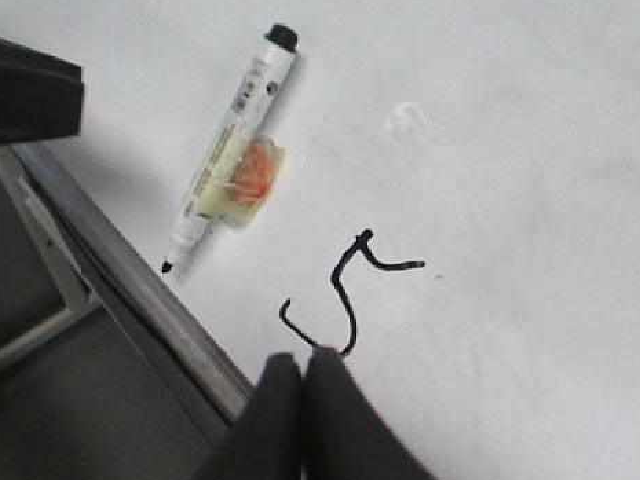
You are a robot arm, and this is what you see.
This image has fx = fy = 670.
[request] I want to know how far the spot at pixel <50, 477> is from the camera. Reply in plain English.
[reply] The spot at pixel <50, 477> sits about 119.9 centimeters away.
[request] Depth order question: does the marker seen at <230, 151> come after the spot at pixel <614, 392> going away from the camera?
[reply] Yes.
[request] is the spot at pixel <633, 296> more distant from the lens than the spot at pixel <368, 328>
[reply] No.
